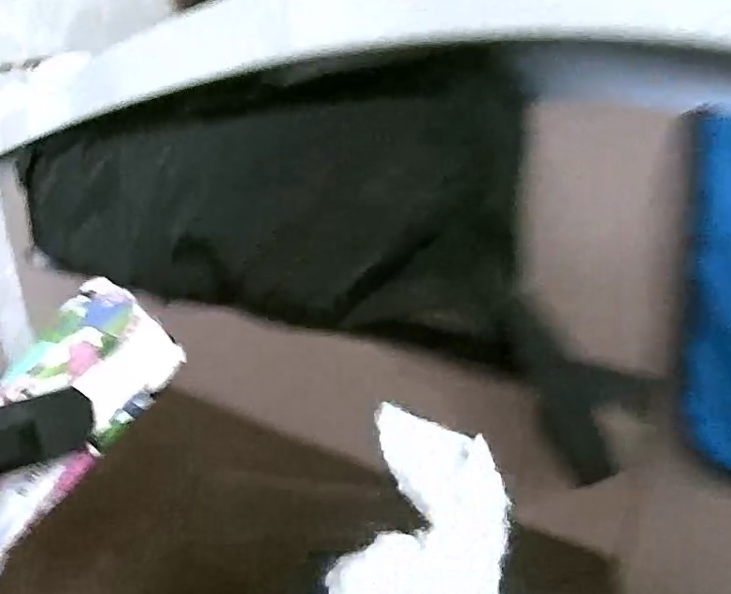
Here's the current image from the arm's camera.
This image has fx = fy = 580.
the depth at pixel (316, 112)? Approximately 34.4 cm.
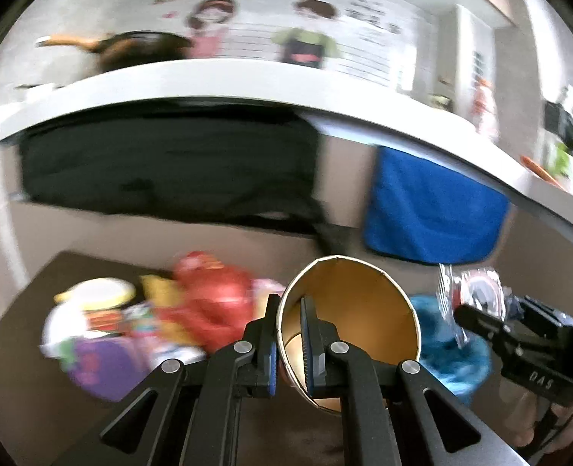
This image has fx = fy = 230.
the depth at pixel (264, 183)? Approximately 30.4 cm.
